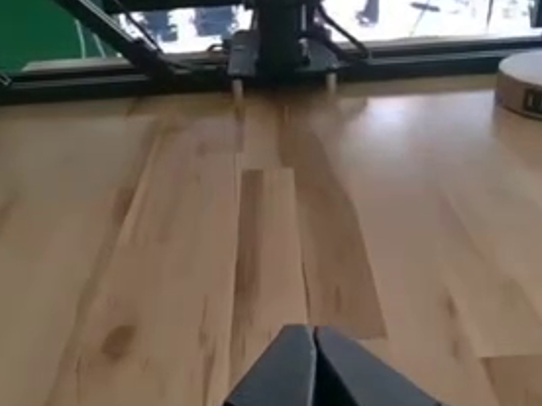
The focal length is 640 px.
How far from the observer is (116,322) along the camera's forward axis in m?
0.384

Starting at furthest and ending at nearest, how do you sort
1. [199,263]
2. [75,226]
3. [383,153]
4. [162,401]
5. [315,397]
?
[383,153] → [75,226] → [199,263] → [162,401] → [315,397]

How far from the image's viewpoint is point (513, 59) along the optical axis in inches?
27.04

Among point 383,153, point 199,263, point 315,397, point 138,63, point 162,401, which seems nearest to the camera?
point 315,397

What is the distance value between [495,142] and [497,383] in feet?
1.015

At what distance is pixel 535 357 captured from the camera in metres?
0.338

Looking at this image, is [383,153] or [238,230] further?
[383,153]

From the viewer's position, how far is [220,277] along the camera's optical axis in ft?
1.378

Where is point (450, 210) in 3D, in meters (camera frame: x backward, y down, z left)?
(-0.479, 0.006, -0.133)

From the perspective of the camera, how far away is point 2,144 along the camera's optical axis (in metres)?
0.653

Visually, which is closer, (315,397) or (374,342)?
(315,397)

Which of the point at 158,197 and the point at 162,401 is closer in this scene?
the point at 162,401

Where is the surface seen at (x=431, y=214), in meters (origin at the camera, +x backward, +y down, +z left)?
(-0.475, 0.009, -0.117)

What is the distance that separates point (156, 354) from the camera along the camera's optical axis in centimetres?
35.7

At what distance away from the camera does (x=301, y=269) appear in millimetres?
422

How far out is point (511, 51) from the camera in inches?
30.14

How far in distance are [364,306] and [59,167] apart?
1.107 feet

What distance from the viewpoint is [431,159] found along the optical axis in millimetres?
561

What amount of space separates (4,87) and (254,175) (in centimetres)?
37.6

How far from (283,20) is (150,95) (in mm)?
177

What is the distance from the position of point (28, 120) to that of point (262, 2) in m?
0.288

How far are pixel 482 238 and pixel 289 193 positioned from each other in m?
0.154

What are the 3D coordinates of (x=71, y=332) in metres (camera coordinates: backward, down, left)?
(-0.378, 0.078, 0.120)
